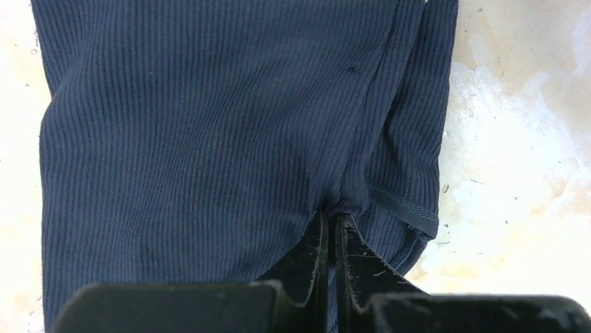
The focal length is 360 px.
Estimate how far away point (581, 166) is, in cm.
14.4
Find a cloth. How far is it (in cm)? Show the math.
Pixel: (245, 112)
Edges: (40, 154), (438, 154)
Size in pixels = 438 - 40 = 398 px
Physical size ≈ 16.2 cm
Distance from the camera = focal length × physical size / size in pixels = 360 × 16.2 / 398 = 14.7 cm
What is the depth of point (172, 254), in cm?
15.8
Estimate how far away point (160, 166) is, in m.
0.149
